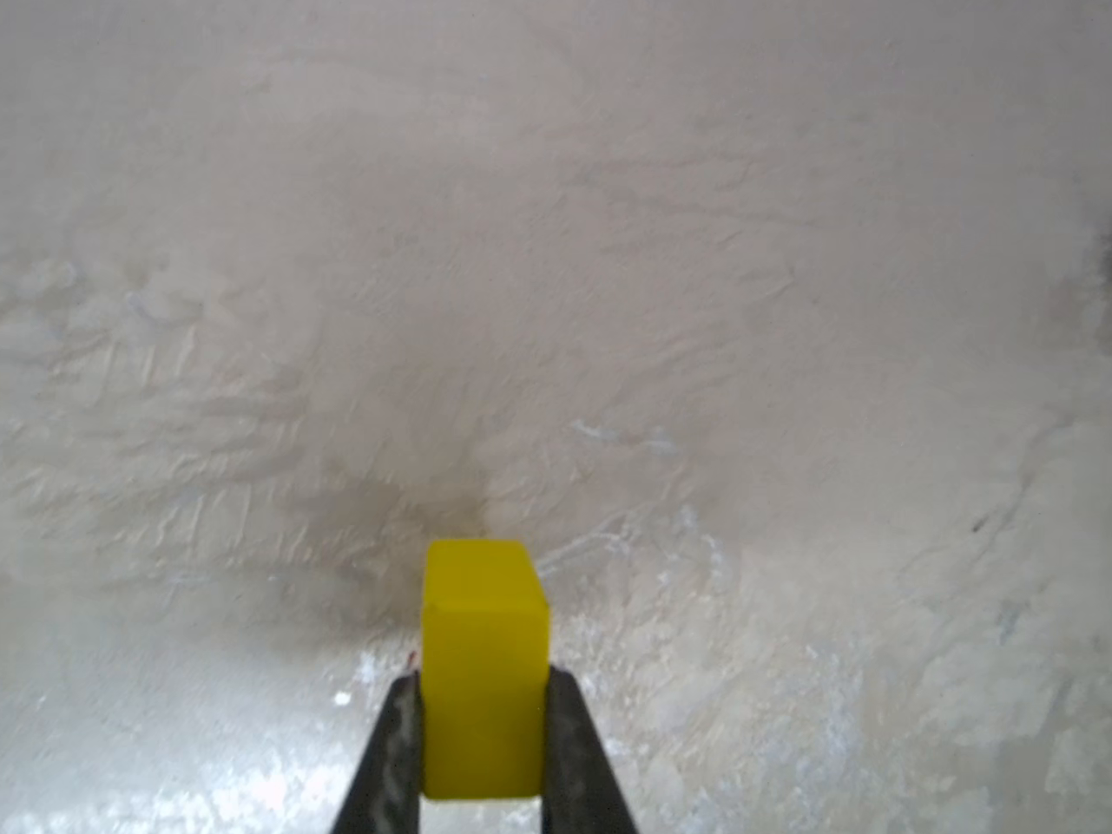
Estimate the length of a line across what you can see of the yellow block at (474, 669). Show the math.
Actual span ≈ 1.9 cm
Edges: (420, 668), (548, 671)
Span in pixels = √((548 - 420)² + (671 - 668)²) = 128 px
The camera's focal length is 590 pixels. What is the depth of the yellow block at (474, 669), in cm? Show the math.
Distance = focal length · actual span / span in pixels = 590 · 1.9 / 128 = 8.8 cm
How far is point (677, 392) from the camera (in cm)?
13.6
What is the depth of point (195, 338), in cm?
11.7
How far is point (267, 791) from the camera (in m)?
0.122
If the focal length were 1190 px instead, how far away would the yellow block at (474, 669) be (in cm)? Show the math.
Distance = focal length · actual span / span in pixels = 1190 · 1.9 / 128 = 17.7 cm
